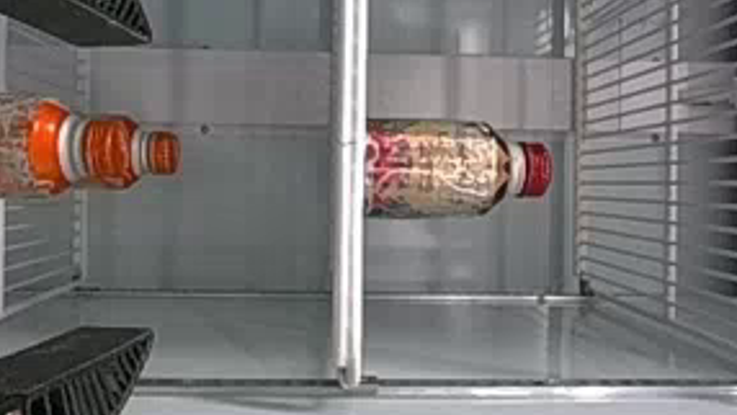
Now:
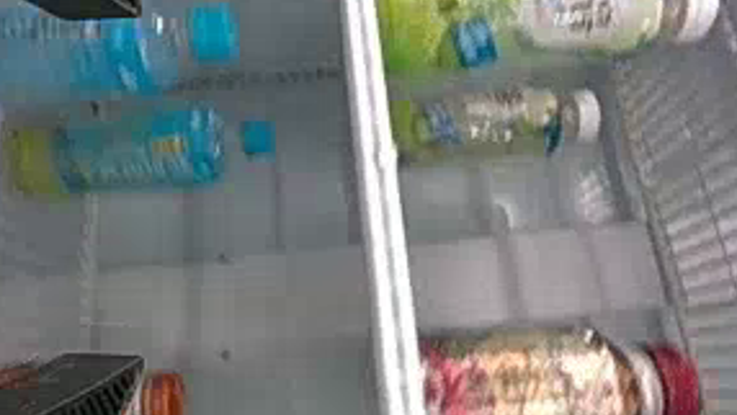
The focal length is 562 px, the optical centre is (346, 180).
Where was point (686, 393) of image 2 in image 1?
[542, 176]
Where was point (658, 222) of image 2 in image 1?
[581, 62]
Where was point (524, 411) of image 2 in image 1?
[431, 171]
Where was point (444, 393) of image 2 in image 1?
[379, 155]
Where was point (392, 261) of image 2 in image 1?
[356, 57]
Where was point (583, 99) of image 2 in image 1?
out of view
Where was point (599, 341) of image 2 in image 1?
[490, 134]
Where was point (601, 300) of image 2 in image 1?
[520, 118]
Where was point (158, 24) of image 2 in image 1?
out of view
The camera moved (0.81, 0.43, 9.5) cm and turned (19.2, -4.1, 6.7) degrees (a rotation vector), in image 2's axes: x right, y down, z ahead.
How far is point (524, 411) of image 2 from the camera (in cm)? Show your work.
Same point in image 1: (431, 171)
Lens distortion: small
With the camera's turn undone = (431, 171) rotated by (-19.2, 4.1, -6.7) degrees = (488, 353)
Parallax in y = 353 − 411 = -58 px
Pixels from centre = 353 − 180 = 173 px
Depth = (focal length × move down − pixels from centre × move ahead) ÷ parallax = (562 × 0.43 − 173 × 9.5) ÷ (-58) = (241.66 − 1643.5) ÷ (-58) = -1401.84 ÷ (-58) = 24.2 cm
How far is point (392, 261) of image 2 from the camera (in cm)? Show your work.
Same point in image 1: (356, 57)
Lens distortion: small
With the camera's turn undone = (356, 57) rotated by (-19.2, 4.1, -6.7) degrees = (393, 244)
Parallax in y = 244 − 261 = -17 px
Pixels from centre = 244 − 180 = 64 px
Depth = (focal length × move down − pixels from centre × move ahead) ÷ parallax = (562 × 0.43 − 64 × 9.5) ÷ (-17) = (241.66 − 608) ÷ (-17) = -366.34 ÷ (-17) = 21.5 cm
